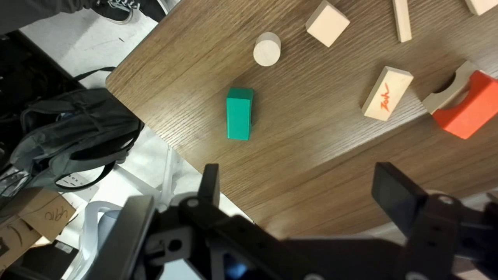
The rectangular tan wooden block at [390, 88] is approximately 3.5 cm in width.
To grasp the green block at [239, 116], the gripper must open about 3.1 cm.
Of the orange block at [469, 109] and the brown wood-grain worktop, the camera is closer to the orange block.
The camera depth at the brown cardboard carton is 121.6 cm.
In camera coordinates, the rectangular tan wooden block at [390, 88] has a depth of 32.4 cm.
The estimate for the length of the rectangular tan wooden block at [390, 88] is 6.2 cm.
The maximum extent of the green block at [239, 116] is roughly 6.6 cm.
